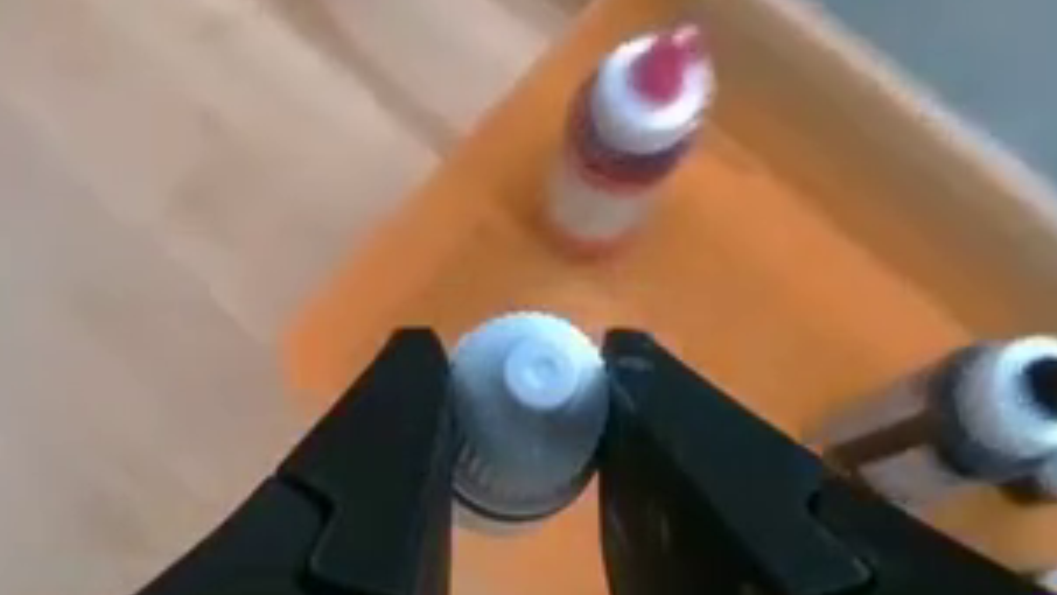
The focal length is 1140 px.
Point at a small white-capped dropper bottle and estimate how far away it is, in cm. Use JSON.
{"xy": [523, 411], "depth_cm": 9.8}
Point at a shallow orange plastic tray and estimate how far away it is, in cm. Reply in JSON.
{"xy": [820, 264], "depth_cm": 38.1}
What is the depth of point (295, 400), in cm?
35.2
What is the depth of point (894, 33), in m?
1.36
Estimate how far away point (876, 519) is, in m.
0.07
